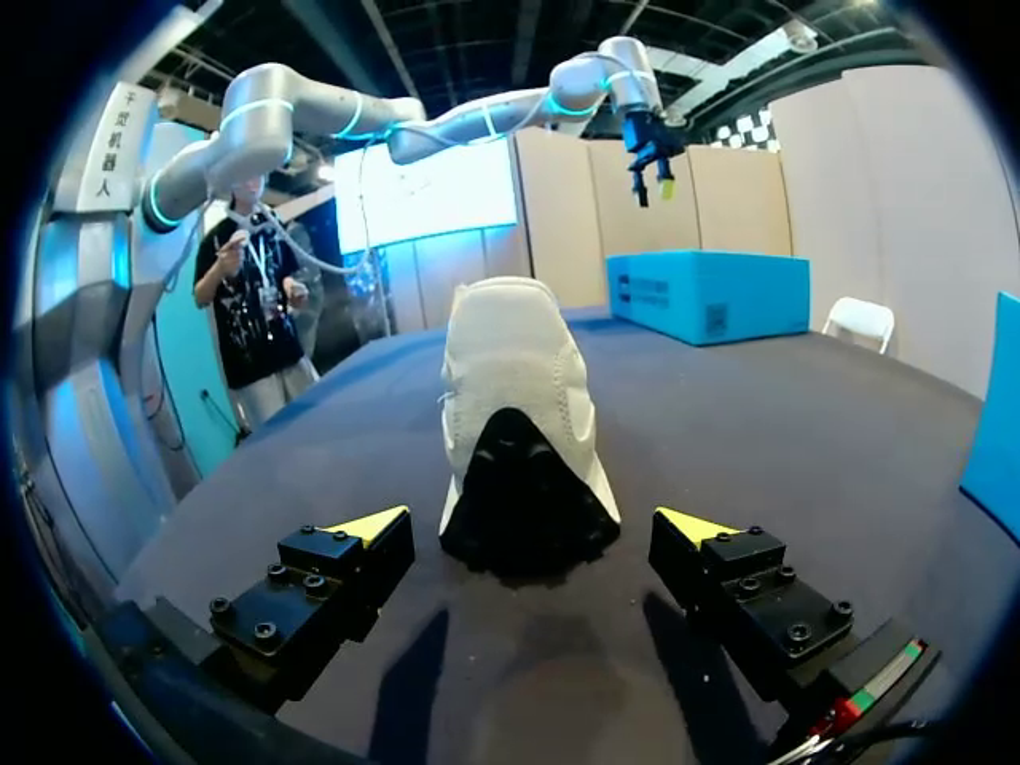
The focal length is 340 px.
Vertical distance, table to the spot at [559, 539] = 1.8 cm
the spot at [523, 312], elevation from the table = 11.1 cm
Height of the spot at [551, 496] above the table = 4.4 cm
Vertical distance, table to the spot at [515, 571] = 0.0 cm
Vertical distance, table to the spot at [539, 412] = 7.7 cm
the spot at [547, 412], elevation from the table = 7.6 cm
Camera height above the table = 12.7 cm
